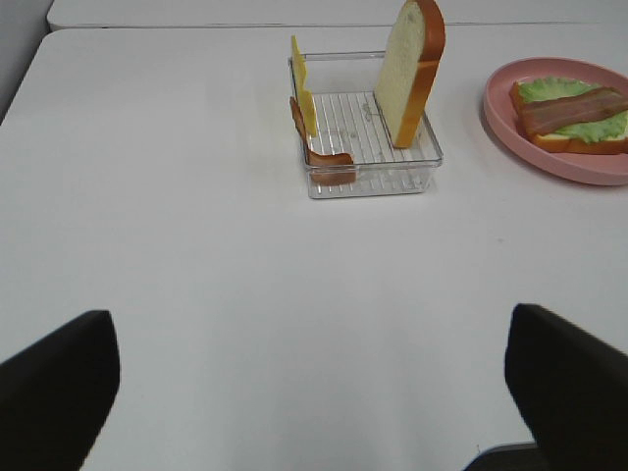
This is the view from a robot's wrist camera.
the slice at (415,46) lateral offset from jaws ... right 10.5 centimeters
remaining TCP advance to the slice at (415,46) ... 39.2 centimeters
